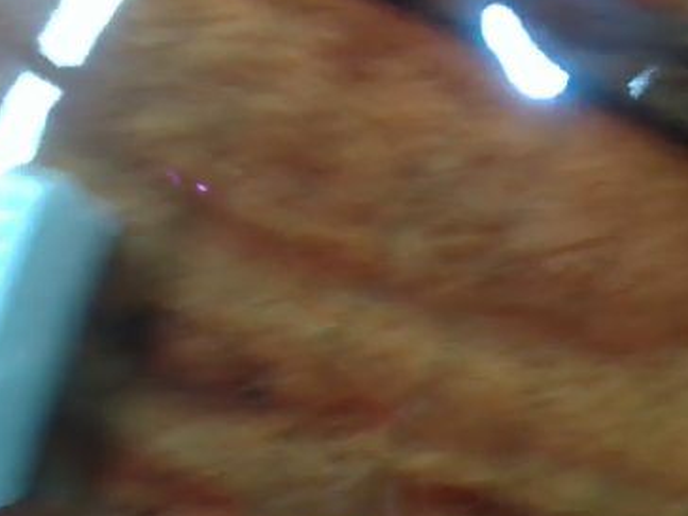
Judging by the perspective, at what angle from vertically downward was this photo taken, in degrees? approx. 10°
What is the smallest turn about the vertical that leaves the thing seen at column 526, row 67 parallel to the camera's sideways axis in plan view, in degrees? approx. 50°
